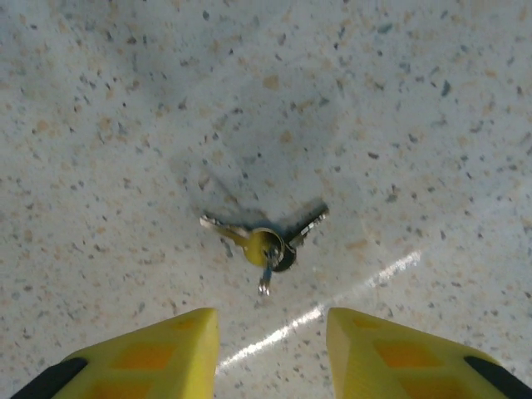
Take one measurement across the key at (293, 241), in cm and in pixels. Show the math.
True span ≈ 2.7 cm
Opposite edges: (273, 270), (318, 207)
Apparent span = √((318 - 273)² + (270 - 207)²) = 77 px
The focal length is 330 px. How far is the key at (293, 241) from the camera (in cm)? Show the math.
Distance = focal length · true span / apparent span = 330 · 2.7 / 77 = 11.6 cm
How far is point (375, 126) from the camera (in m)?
0.102
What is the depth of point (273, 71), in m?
0.099
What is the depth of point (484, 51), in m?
0.094
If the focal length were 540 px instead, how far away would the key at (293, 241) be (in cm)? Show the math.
Distance = focal length · true span / apparent span = 540 · 2.7 / 77 = 18.9 cm
